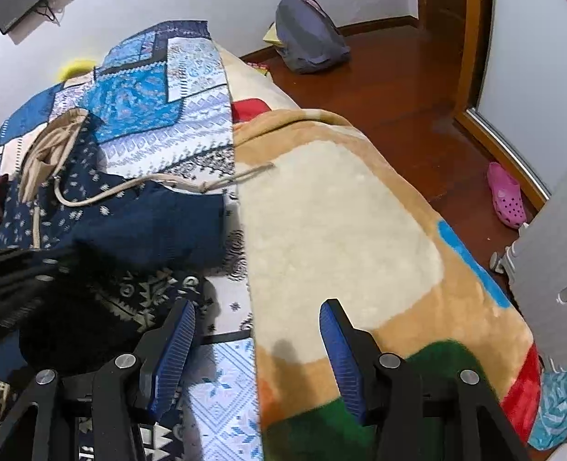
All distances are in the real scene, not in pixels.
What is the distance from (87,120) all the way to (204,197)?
1.167 ft

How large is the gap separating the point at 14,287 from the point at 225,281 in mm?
159

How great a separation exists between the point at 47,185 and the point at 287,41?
131.5 cm

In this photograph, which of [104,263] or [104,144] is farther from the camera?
[104,144]

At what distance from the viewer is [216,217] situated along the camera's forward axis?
22.3cm

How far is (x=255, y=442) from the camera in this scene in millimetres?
141

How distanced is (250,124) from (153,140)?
15.0 centimetres

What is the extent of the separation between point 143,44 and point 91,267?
0.646 meters

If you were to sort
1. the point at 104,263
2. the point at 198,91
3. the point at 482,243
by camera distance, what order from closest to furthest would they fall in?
1. the point at 104,263
2. the point at 198,91
3. the point at 482,243

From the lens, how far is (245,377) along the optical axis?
171 mm

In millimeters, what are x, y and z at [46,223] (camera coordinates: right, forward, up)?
(-300, 269, 11)

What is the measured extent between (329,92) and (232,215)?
110.5 centimetres

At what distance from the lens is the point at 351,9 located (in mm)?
1318

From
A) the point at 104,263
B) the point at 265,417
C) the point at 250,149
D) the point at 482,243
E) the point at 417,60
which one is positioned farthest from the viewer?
the point at 417,60

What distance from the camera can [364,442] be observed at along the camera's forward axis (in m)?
0.127

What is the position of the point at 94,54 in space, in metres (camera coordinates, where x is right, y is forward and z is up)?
(-0.945, 1.015, 0.926)

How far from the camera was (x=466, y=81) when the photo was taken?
0.736m

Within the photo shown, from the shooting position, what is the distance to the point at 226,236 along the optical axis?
0.809ft

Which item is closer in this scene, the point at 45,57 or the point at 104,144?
the point at 104,144

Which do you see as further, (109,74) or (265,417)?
(109,74)

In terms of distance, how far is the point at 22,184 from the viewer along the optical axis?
1.018 ft

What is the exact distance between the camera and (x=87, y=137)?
0.369 m

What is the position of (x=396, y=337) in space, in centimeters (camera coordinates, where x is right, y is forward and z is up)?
(7.6, 16.7, -6.9)
